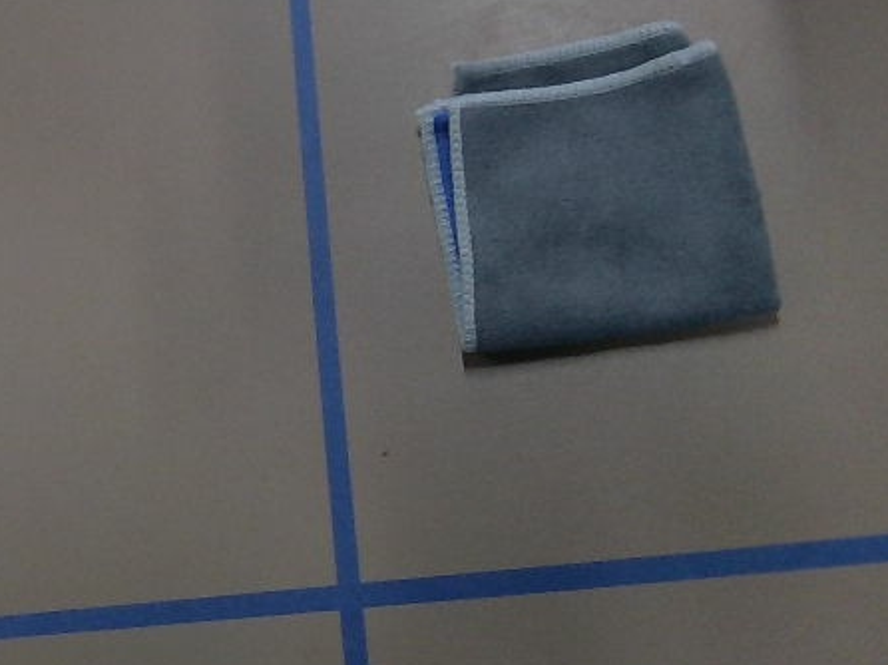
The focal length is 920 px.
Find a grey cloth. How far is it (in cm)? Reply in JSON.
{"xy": [592, 176], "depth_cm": 38.9}
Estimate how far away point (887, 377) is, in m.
0.353
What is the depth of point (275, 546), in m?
0.392
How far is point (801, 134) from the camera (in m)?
0.384
